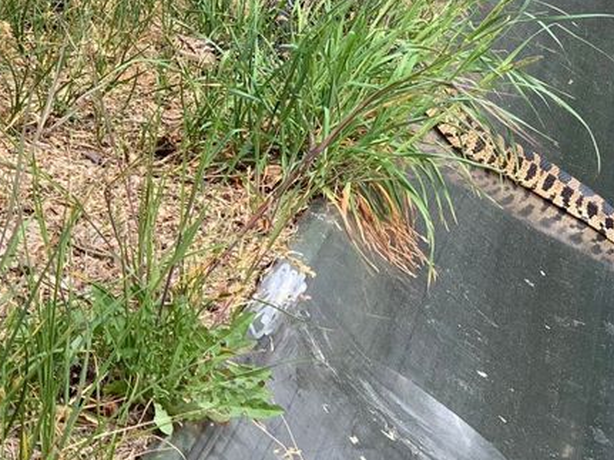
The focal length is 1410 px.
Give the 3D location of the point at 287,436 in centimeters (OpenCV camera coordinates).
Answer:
(-5, 54, 371)

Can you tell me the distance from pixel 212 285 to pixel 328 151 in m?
0.93

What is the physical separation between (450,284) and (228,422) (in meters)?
1.89

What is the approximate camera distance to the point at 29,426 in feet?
10.1

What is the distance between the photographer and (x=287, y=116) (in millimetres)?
4880

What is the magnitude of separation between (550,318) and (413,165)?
100 cm

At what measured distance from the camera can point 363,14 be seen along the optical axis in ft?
17.3

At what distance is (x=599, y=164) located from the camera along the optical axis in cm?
709

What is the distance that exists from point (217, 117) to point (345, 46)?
0.54 meters

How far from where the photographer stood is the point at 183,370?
137 inches

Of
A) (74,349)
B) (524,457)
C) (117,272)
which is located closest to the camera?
(74,349)

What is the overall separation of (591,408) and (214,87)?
6.03 ft

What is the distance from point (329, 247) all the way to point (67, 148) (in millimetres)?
1000

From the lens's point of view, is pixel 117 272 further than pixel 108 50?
No

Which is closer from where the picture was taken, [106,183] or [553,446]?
[106,183]

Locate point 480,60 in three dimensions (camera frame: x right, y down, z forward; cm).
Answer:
(69, -67, 556)

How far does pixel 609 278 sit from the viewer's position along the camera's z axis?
618 centimetres

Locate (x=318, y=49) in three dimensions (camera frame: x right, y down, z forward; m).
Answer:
(0.04, -0.65, 5.07)

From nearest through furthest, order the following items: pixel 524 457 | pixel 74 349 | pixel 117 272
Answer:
pixel 74 349 < pixel 117 272 < pixel 524 457

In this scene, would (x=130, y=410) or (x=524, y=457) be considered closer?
(x=130, y=410)

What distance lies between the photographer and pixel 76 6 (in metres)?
5.40

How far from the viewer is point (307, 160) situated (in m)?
4.21

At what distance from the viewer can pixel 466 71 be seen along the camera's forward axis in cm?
534
